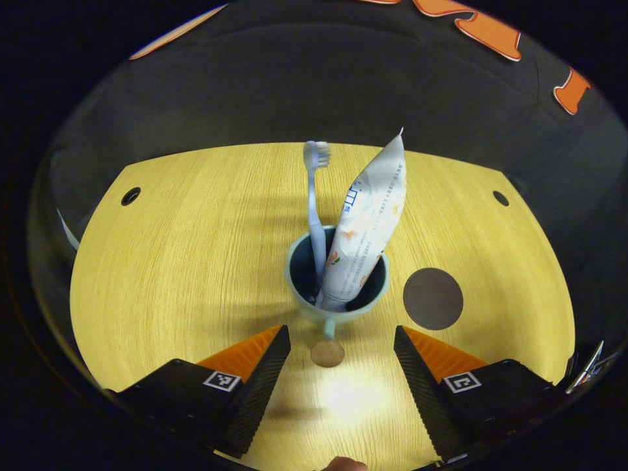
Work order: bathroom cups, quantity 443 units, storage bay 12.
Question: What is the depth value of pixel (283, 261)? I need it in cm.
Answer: Roughly 27.8 cm from the viewpoint.

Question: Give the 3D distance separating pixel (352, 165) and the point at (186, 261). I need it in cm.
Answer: Just about 36.6 cm.

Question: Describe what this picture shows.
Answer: A cup holding a toothbrush and a white tube stands on a light wooden surface beside a dark round disc, with two black and orange gripper fingers in the foreground.

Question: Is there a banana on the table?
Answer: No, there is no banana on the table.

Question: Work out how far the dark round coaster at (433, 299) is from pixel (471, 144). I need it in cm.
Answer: About 46.2 cm apart.

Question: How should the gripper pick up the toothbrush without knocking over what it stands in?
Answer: Grip the toothbrush gently by its handle and lift it straight up out of the cup.

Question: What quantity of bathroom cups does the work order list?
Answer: The work order lists 443 units.

